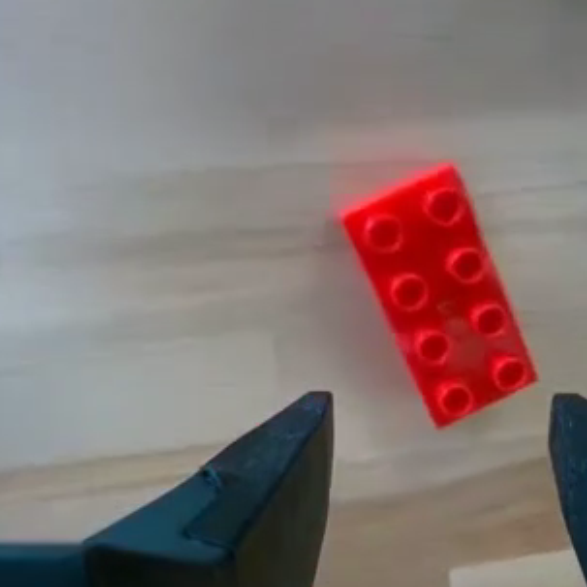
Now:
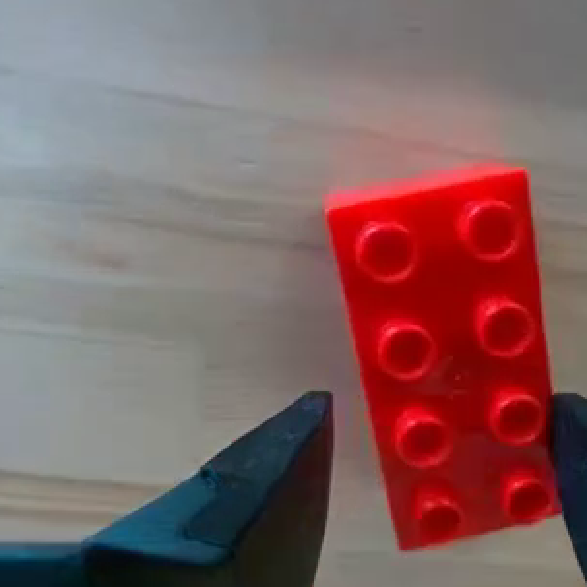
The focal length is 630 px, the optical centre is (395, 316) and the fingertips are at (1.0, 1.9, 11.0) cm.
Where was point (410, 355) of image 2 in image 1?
[413, 294]
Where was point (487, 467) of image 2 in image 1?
[480, 351]
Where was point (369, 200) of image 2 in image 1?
[366, 204]
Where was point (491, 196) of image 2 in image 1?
[438, 185]
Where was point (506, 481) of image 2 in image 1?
[493, 362]
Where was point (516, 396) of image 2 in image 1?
[486, 306]
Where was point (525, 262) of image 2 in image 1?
[469, 221]
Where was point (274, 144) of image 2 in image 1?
[288, 182]
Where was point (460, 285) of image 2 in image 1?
[433, 244]
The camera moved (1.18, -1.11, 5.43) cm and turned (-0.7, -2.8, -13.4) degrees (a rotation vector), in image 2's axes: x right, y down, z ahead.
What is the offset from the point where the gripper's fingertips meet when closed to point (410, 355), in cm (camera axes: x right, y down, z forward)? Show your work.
Same point in image 1: (413, 294)
Lens distortion: small
With the camera's turn undone = (413, 294) rotated by (0.7, 2.8, 13.4) degrees = (449, 295)
Shift in y = 295 - 355 = -60 px
Pixels from centre = 295 - 316 = -21 px
Depth = (focal length * move down - pixels from centre * move ahead) / shift = (630 * (-1.11) - (-21) * 5.43) / (-60) = (-699.3 - (-114.03)) / (-60) = -585.27 / (-60) = 9.8 cm
Right of the camera = (x - centre x) * depth / focal length = (410 - 395) * 9.8 / 630 = 0.2 cm
Down from the camera = (y - centre y) * depth / focal length = (355 - 316) * 9.8 / 630 = 0.6 cm
From the fingertips = (right, down, depth) - fingertips = (0.2, 0.6, 9.8) - (1.0, 1.9, 11.0) = (-0.8, -1.3, -1.2) cm
Would the fingertips close on that exact spot? maybe
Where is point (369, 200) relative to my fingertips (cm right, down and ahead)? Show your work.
Same point in image 1: (366, 204)
Lens distortion: small
With the camera's turn undone = (366, 204) rotated by (0.7, 2.8, 13.4) degrees = (424, 196)
Shift in x = 424 - 369 = 55 px
Pixels from centre = 424 - 395 = 29 px
Depth = (focal length * move right - pixels from centre * move ahead) / shift = (630 * 1.18 - 29 * 5.43) / 55 = (743.4 - 157.47) / 55 = 585.93 / 55 = 10.7 cm
Right of the camera = (x - centre x) * depth / focal length = (369 - 395) * 10.7 / 630 = -0.4 cm
Down from the camera = (y - centre y) * depth / focal length = (200 - 316) * 10.7 / 630 = -2.0 cm
From the fingertips = (right, down, depth) - fingertips = (-0.4, -2.0, 10.7) - (1.0, 1.9, 11.0) = (-1.4, -3.9, -0.3) cm
Would the fingertips close on that exact spot? no
